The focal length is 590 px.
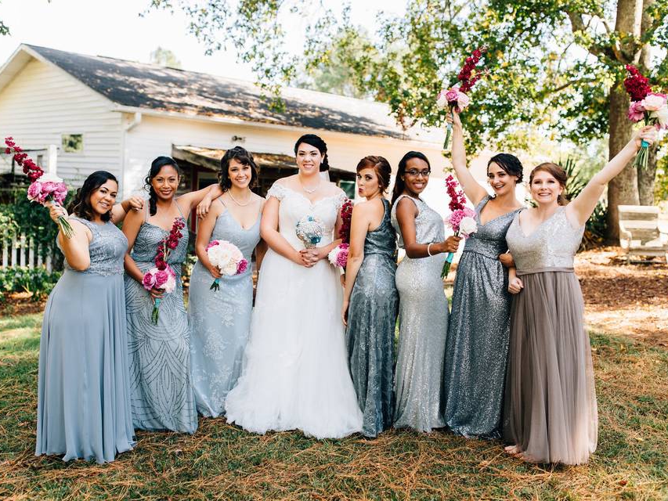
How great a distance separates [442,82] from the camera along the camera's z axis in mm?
12825

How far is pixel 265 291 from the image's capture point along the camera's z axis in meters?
5.20

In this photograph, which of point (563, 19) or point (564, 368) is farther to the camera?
point (563, 19)

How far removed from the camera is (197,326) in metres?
5.30

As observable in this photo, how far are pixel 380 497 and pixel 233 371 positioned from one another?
194cm

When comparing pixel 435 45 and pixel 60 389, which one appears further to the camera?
pixel 435 45

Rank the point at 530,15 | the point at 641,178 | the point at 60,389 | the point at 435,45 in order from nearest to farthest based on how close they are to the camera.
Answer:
the point at 60,389 → the point at 530,15 → the point at 435,45 → the point at 641,178

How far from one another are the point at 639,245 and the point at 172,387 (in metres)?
13.6

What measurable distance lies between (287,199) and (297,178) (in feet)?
0.77

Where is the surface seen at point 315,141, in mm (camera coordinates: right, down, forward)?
(-162, -947, 5115)

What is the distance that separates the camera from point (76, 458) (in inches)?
169

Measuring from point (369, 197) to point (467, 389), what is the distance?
70.1 inches

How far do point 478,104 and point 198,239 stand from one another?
341 inches

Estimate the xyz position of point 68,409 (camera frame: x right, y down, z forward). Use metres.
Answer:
(-1.87, 1.12, 4.17)

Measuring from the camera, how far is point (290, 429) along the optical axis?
493cm

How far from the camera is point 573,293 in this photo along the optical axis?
4316 millimetres

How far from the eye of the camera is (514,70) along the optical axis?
39.8ft

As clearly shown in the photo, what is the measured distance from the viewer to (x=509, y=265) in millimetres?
4645

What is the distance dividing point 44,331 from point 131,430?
1.03 m

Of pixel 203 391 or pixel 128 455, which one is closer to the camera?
pixel 128 455

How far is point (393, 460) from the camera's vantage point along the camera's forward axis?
4394 millimetres

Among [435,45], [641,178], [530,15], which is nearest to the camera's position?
[530,15]

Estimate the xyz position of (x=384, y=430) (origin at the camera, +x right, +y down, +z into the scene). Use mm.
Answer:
(421, 1509, 4949)
